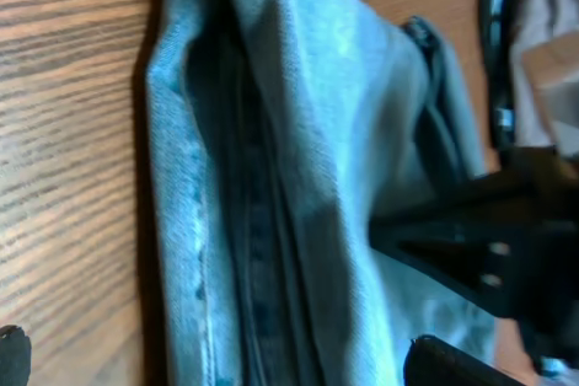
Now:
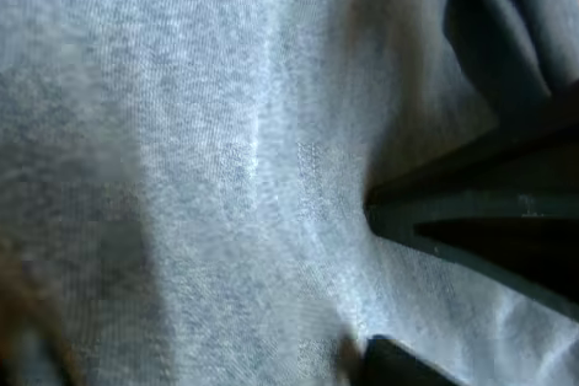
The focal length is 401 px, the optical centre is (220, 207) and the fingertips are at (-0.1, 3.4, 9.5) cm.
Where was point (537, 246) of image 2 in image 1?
[453, 258]
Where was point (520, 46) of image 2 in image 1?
[449, 156]
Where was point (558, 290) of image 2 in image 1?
[465, 283]
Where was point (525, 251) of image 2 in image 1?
[447, 259]
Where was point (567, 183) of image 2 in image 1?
[472, 217]
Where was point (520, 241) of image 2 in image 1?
[445, 254]
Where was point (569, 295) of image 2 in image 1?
[470, 286]
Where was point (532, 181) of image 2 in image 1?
[457, 216]
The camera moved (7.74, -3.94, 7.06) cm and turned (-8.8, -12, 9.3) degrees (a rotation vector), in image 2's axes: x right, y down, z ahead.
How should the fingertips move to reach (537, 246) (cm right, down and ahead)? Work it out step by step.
Match in image 1: (453, 258)
Lens distortion: small
Without the rotation = (453, 258) rotated by (8.8, 12, -9.3) degrees = (584, 147)
Shift in y = 147 - 246 = -99 px
Pixels from centre = 147 - 207 = -60 px
Depth = (focal length * move down - pixels from centre * move ahead) / shift = (401 * (-3.94) - (-60) * 7.06) / (-99) = (-1579.94 - (-423.6)) / (-99) = -1156.34 / (-99) = 11.7 cm
Right of the camera ≈ 9.4 cm
Down from the camera ≈ 1.1 cm
Offset = (right, down, depth) - fingertips = (9.4, 1.1, 11.7) - (-0.1, 3.4, 9.5) = (9.5, -2.3, 2.2) cm
Between the fingers? no
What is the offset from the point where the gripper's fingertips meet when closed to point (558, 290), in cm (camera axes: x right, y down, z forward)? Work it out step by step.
Match in image 1: (465, 283)
Lens distortion: small
Without the rotation = (465, 283) rotated by (8.8, 12, -9.3) degrees = (602, 174)
Shift in y = 174 - 290 = -116 px
Pixels from centre = 174 - 207 = -33 px
Depth = (focal length * move down - pixels from centre * move ahead) / shift = (401 * (-3.94) - (-33) * 7.06) / (-116) = (-1579.94 - (-232.98)) / (-116) = -1346.96 / (-116) = 11.6 cm
Right of the camera = (x - centre x) * depth / focal length = (558 - 220) * 11.6 / 401 = 9.8 cm
Down from the camera = (y - centre y) * depth / focal length = (290 - 207) * 11.6 / 401 = 2.4 cm
Offset = (right, down, depth) - fingertips = (9.8, 2.4, 11.6) - (-0.1, 3.4, 9.5) = (9.9, -1.0, 2.1) cm
Between the fingers? no
